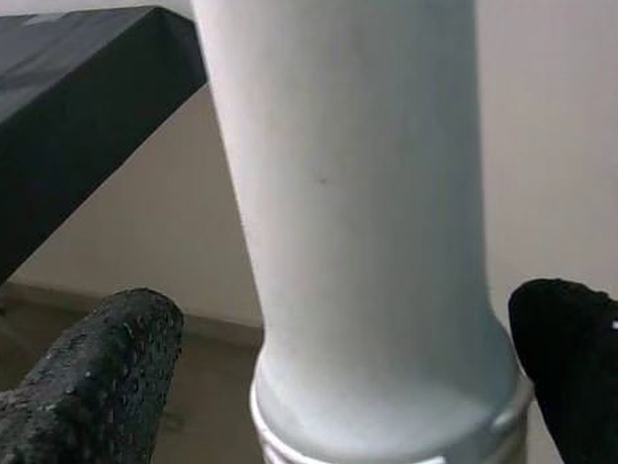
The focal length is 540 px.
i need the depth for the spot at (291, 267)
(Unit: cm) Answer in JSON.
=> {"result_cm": 7.0}
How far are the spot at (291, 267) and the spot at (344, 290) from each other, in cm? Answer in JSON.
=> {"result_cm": 0.7}
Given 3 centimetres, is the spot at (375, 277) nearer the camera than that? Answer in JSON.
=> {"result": false}
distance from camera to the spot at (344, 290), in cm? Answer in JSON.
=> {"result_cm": 6.8}
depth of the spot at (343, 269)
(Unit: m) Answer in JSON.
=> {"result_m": 0.067}
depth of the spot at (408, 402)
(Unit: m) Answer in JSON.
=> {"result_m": 0.073}
